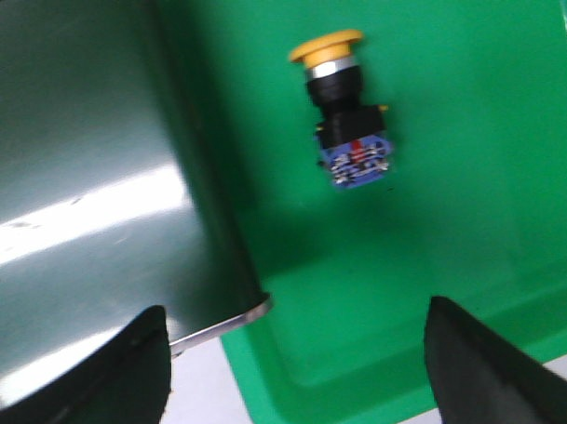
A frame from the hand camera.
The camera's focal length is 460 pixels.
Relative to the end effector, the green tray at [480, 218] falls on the right.
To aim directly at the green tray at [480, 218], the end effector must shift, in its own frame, down.
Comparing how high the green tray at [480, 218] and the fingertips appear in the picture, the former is higher.
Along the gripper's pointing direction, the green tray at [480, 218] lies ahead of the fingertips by 6.1 inches.
